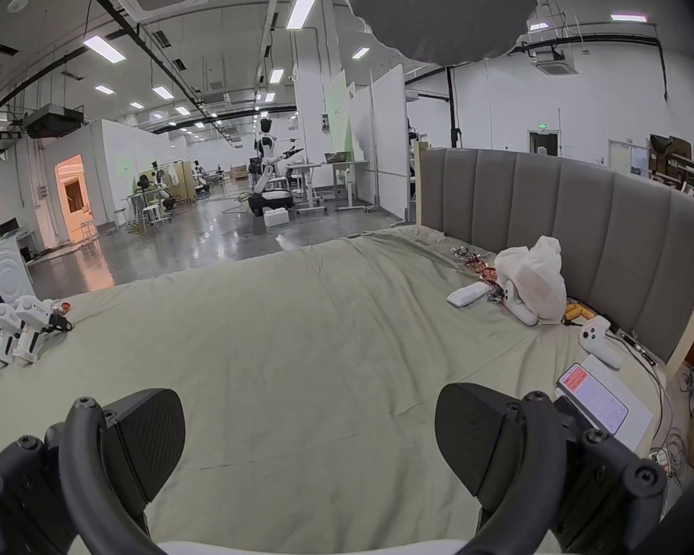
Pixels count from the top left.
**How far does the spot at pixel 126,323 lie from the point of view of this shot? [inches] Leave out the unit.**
21.3

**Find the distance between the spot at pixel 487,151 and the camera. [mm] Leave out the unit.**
726

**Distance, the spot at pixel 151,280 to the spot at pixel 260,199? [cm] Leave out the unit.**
315.1

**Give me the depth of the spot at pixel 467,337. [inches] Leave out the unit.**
19.1

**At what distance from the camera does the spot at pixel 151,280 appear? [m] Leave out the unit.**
0.791

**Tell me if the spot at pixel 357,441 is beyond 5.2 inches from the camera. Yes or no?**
yes

